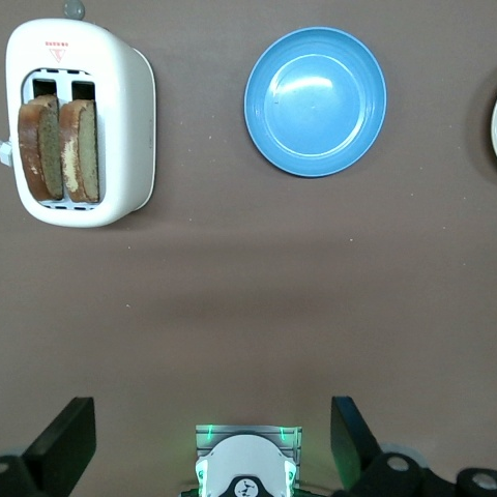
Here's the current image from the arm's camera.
Q: To reach the slice, does the blue plate at (315, 90) need to go left or right, judging by the image?
A: Left.
Q: The blue plate at (315, 90) doesn't move, so does the slice have to travel farther from the camera or closer to the camera to get to it?
A: Farther.
Q: Would a finger opening of 0.4 m be too small for the blue plate at (315, 90)? Write 1 for yes and 0 for no.
A: 0
